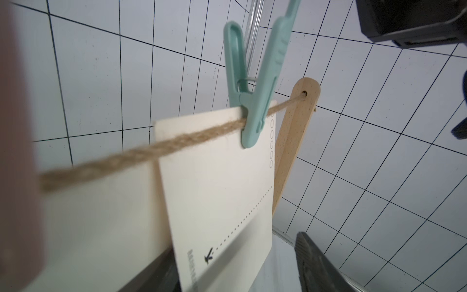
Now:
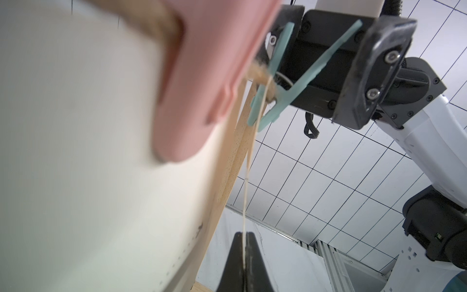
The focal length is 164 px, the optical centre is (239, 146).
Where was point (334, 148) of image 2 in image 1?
[424, 177]
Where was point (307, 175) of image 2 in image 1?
[383, 210]
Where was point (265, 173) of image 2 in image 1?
[324, 202]
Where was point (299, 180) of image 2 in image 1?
[370, 215]
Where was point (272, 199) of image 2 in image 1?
[334, 234]
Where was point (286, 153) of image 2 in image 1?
[349, 179]
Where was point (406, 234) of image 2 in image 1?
out of view
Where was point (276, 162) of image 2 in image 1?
[337, 190]
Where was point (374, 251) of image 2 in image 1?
out of view
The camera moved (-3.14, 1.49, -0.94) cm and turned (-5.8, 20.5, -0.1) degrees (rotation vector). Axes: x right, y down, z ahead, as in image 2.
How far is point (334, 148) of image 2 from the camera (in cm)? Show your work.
Same point in image 1: (424, 177)
Lens distortion: small
Without the rotation = (424, 177) rotated by (5.8, -20.5, 0.1) degrees = (325, 155)
Parallax in x = 325 - 334 = -9 px, too small to triangulate
Depth ~ 52.7 cm
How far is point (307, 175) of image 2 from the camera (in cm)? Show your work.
Same point in image 1: (383, 210)
Lens distortion: small
Without the rotation = (383, 210) rotated by (5.8, -20.5, 0.1) degrees = (299, 181)
Parallax in x = 299 - 307 = -8 px, too small to triangulate
Depth ~ 57.4 cm
